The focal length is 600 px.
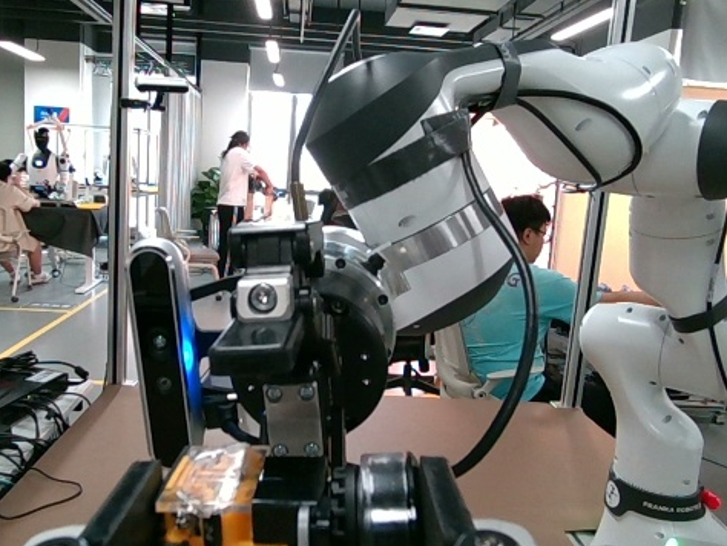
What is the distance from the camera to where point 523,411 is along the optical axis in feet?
5.00

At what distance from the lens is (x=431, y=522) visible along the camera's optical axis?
132 millimetres

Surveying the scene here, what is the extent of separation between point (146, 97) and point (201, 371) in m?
1.26

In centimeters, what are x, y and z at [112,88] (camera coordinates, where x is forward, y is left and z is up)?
(132.6, 57.9, 42.7)

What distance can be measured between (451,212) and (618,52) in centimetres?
28.0

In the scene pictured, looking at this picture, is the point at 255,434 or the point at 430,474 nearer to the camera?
the point at 430,474

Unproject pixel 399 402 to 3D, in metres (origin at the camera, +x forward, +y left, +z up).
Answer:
(1.521, -0.089, -0.328)

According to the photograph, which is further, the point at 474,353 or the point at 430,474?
the point at 474,353

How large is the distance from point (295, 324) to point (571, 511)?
1055 millimetres

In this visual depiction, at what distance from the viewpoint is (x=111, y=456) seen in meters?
1.11

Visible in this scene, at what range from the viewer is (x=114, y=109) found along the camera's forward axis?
133.0 cm

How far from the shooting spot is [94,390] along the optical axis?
139.2 cm

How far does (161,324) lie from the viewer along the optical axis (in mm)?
228

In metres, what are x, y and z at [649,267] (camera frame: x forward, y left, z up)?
(0.734, -0.344, 0.007)

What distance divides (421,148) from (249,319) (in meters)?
0.25

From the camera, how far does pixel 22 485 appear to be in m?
0.98

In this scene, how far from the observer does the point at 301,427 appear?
0.18 m

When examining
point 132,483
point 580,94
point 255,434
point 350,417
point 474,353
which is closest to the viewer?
point 132,483

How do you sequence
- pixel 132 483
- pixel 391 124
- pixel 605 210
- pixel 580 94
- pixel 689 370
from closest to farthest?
pixel 132 483 < pixel 391 124 < pixel 580 94 < pixel 689 370 < pixel 605 210

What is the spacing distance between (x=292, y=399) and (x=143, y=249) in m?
0.10

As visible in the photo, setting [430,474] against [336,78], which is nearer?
[430,474]

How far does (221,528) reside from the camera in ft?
0.47

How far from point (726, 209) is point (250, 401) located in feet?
2.14
